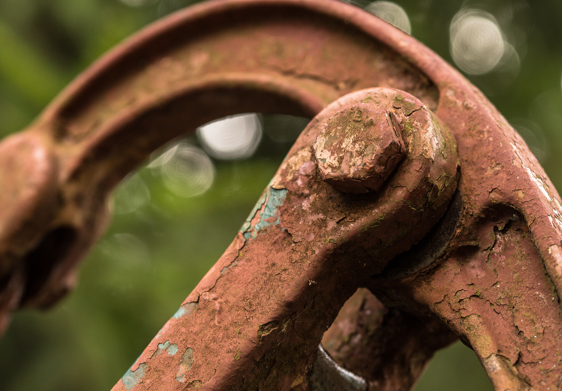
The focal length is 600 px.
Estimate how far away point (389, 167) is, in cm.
13.9
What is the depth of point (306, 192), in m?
0.149
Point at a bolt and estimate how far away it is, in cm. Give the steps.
Pixel: (359, 148)
Endpoints: (329, 184), (390, 112)
Span in the image = sqrt((390 - 329)**2 + (184 - 112)**2) = 94 px
Physical span ~ 2.2 cm
Depth = focal length * physical span / span in the image = 600 * 2.2 / 94 = 14.0 cm
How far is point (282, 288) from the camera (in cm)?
14.5
